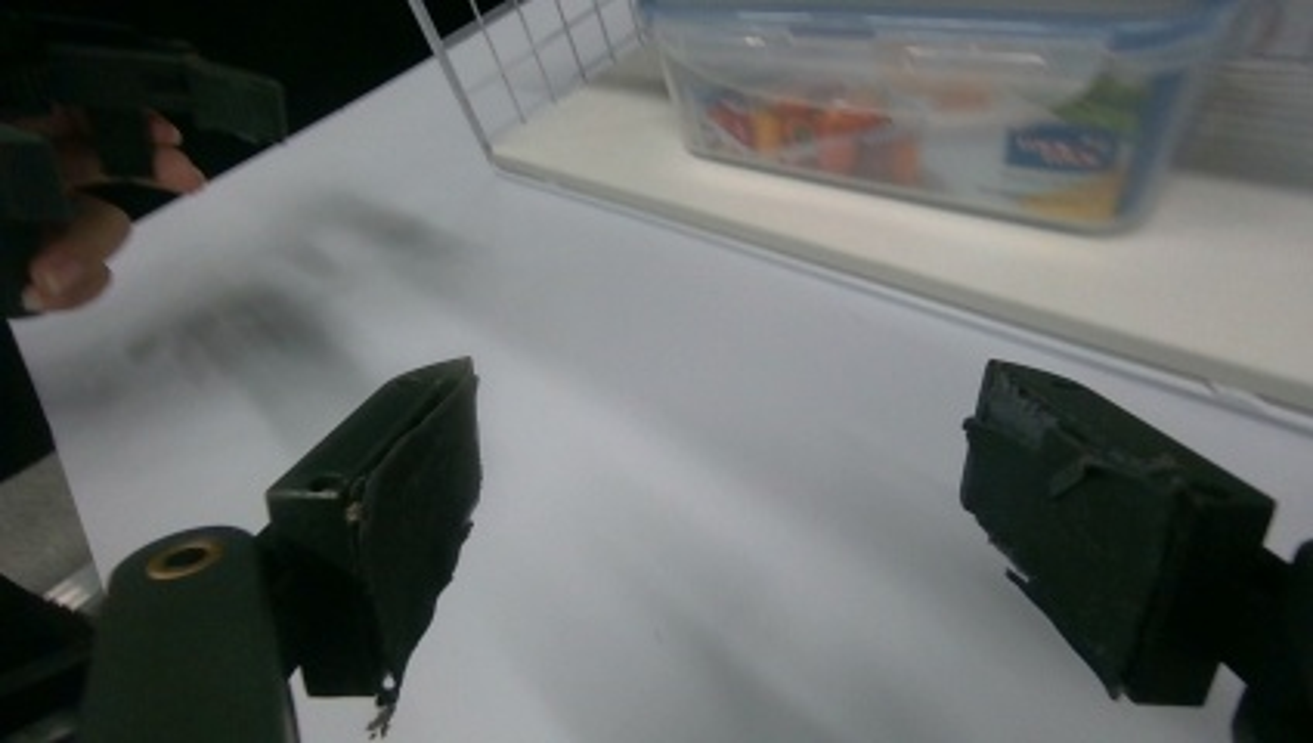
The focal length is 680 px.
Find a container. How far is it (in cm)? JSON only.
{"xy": [1001, 109], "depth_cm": 19.5}
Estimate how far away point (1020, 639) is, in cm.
15.1
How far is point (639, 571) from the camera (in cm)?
18.6
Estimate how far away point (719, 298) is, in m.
0.256
